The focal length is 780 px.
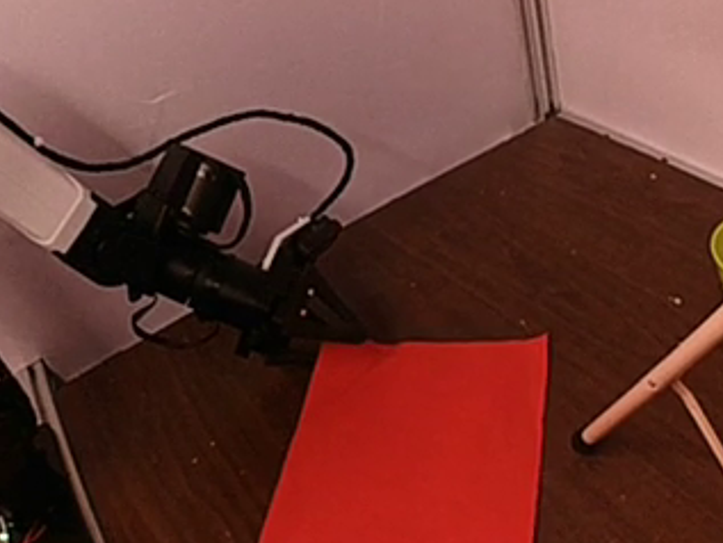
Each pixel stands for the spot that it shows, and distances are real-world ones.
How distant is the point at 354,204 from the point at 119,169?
294 mm

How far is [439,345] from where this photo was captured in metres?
0.692

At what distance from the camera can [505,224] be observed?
0.816m

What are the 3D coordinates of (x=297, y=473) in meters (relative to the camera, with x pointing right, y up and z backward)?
(-0.054, -0.162, -0.614)

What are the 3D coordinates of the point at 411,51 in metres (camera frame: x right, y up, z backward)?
(0.056, 0.261, -0.897)

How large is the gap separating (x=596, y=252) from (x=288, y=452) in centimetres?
35.7

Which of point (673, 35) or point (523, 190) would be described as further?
point (523, 190)

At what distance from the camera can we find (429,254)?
31.78 inches

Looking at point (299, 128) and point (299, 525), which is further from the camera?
point (299, 128)

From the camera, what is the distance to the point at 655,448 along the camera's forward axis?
0.539 metres

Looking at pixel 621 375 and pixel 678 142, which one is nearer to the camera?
pixel 621 375

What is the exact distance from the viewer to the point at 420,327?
720mm

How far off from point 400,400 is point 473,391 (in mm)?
63

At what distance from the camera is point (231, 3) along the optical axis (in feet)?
2.530

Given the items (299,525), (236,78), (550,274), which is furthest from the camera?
(236,78)

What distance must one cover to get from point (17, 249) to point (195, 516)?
1.154 feet

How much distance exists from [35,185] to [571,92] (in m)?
0.702

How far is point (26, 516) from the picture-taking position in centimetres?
61.2

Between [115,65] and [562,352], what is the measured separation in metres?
0.515

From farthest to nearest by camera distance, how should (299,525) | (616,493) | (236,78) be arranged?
1. (236,78)
2. (299,525)
3. (616,493)

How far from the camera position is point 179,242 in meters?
0.638

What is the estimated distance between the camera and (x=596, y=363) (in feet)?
2.043

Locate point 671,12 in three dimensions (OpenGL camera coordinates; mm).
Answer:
(328, 282, -755)
